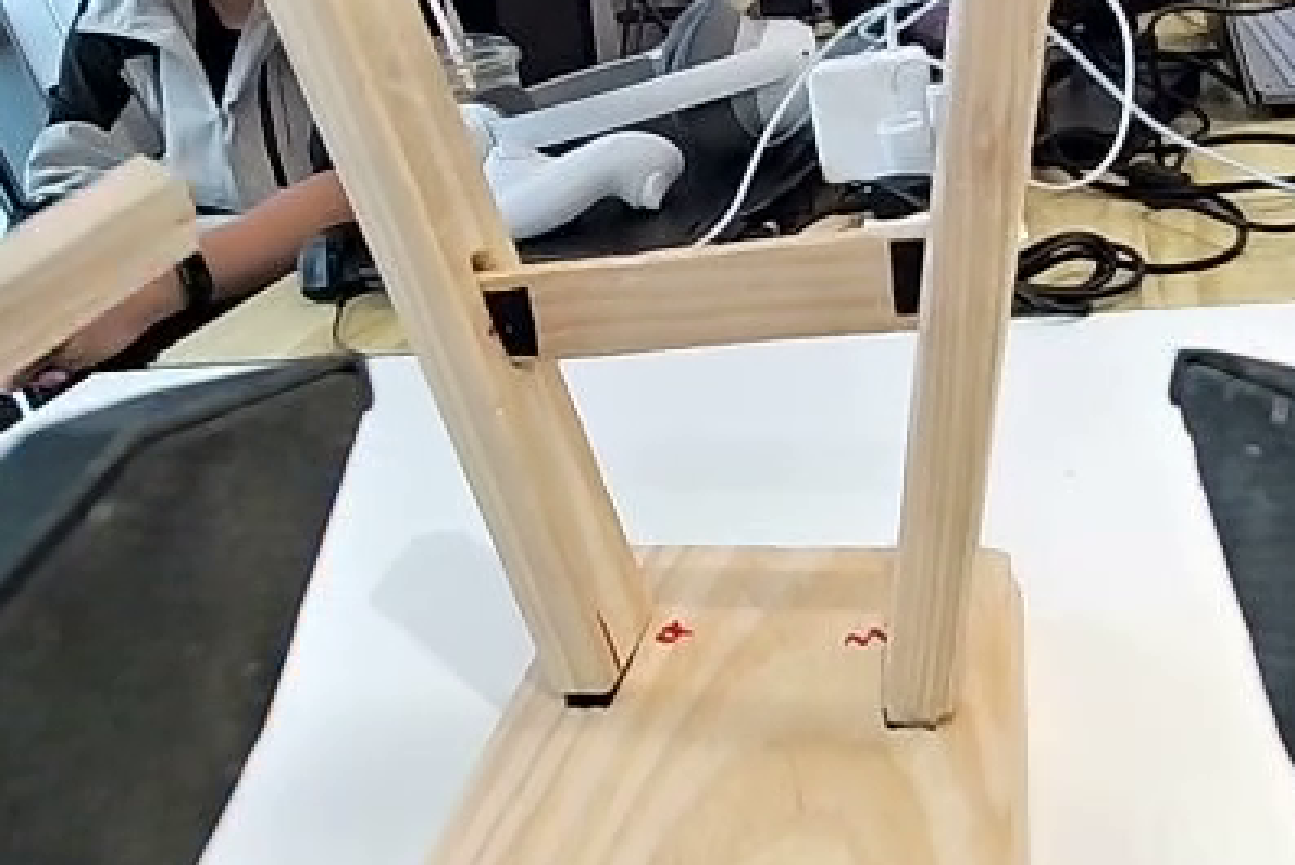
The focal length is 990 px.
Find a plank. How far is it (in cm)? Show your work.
Pixel: (729, 860)
Edges: (468, 794), (1022, 794)
Apparent size = 1022 - 468 = 554 px
True size ≈ 13.6 cm
Distance = focal length × true size / apparent size = 990 × 13.6 / 554 = 24.3 cm
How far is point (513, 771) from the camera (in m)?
0.256
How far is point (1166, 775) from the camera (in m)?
0.249
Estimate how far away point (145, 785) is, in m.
0.066
